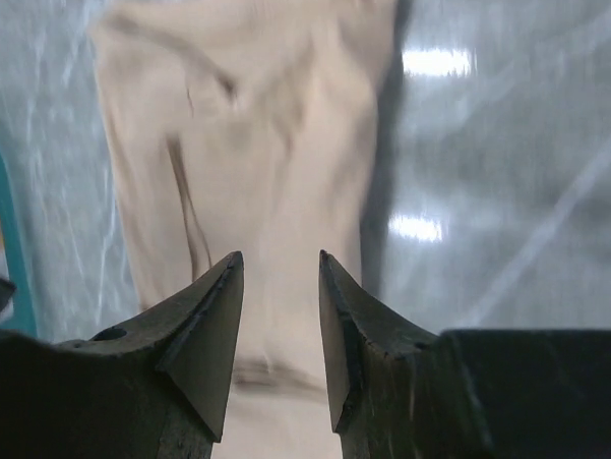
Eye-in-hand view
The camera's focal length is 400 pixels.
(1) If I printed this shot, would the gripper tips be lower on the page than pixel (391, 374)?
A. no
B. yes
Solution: A
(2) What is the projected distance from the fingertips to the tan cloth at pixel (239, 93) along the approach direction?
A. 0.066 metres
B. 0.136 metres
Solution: B
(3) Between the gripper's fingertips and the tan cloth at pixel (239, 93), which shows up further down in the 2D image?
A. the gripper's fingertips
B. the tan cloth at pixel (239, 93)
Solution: A
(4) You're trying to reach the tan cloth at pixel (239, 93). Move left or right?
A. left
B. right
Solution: A
